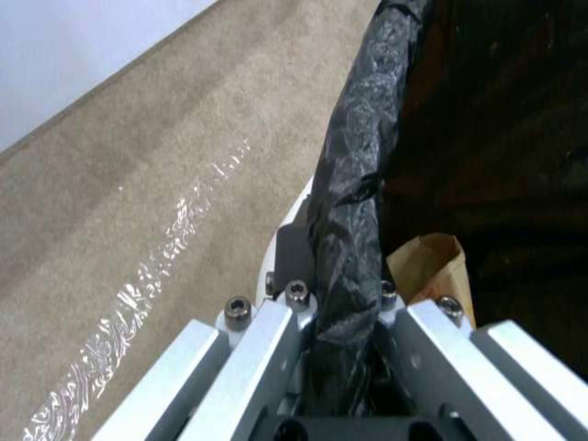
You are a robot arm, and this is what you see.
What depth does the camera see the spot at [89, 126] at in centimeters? Roughly 50.5 cm from the viewpoint.
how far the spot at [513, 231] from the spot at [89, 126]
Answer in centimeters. Around 59.1 cm.
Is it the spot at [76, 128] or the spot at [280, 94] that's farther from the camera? The spot at [280, 94] sits farther back.
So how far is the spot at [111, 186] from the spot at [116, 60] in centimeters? Just about 18.6 cm.
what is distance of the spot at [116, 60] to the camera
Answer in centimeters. About 53.7 cm from the camera.
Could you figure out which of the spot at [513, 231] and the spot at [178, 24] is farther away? Farther: the spot at [178, 24]
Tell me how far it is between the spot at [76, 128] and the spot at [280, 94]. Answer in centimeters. Approximately 39.7 cm.
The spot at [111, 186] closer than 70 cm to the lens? Yep.
